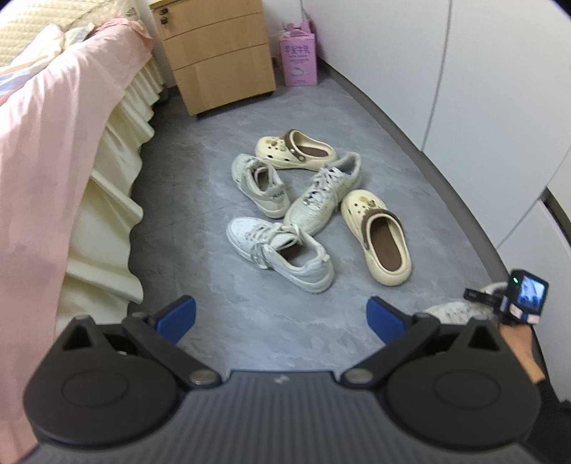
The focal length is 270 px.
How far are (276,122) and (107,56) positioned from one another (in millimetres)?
681

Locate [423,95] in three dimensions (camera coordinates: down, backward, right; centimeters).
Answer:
(-37.9, -56.0, 37.6)

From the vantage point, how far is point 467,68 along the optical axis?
368 mm

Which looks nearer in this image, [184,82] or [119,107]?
[119,107]

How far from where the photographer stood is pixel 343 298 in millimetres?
572

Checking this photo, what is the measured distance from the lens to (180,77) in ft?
2.802

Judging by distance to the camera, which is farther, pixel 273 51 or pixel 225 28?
pixel 273 51

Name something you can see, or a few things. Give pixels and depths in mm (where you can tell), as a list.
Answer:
- white sneaker [282,253]
- pink box [299,59]: 1010 mm
- pink cover [46,150]

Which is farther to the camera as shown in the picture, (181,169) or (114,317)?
(181,169)

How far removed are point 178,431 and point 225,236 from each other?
67.7 cm

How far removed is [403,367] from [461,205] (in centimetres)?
70.5

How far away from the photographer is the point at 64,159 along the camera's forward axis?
33.6cm

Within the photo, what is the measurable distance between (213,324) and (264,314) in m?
0.120

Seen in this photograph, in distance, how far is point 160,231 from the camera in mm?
743

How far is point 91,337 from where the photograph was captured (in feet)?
0.220

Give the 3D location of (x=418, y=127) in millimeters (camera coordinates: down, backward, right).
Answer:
(-317, -644, 391)

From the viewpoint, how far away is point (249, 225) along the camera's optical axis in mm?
621

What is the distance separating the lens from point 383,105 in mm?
782
